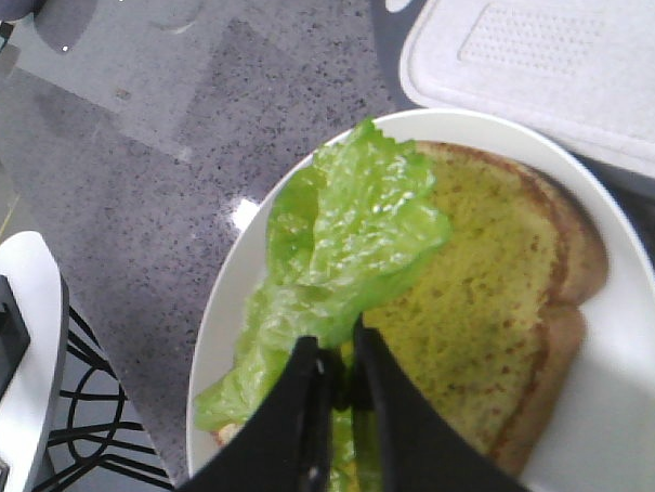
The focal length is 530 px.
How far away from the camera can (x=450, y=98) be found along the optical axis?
0.663ft

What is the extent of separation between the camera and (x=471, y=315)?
6.09 inches

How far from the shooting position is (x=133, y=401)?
0.30 m

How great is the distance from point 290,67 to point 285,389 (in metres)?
0.23

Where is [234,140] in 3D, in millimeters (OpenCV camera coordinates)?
(-54, -61, 307)

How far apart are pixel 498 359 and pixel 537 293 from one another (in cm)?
2.1

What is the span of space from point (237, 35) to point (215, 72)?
27 millimetres

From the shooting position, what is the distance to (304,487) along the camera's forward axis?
66 millimetres

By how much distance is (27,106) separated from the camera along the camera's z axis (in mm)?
616

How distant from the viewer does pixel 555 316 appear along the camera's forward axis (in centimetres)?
14.2

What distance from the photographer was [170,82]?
0.38 meters

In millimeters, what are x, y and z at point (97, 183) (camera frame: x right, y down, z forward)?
(-179, -49, 418)

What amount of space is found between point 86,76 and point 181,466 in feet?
1.31

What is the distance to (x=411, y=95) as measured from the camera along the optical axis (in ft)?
0.71

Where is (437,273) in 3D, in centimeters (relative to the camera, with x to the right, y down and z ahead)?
(3.4, 0.9, 16.6)

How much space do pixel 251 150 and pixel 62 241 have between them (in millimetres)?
226

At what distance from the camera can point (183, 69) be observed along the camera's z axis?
374 mm

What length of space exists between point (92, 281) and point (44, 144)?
23.0 cm

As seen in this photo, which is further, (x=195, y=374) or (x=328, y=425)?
(x=195, y=374)

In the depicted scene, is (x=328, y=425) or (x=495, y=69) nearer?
(x=328, y=425)

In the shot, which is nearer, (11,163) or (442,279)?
(442,279)

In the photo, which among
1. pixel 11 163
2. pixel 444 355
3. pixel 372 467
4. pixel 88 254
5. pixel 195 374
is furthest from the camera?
pixel 11 163

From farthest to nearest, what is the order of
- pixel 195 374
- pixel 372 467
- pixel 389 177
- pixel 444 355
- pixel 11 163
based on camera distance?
1. pixel 11 163
2. pixel 195 374
3. pixel 444 355
4. pixel 389 177
5. pixel 372 467
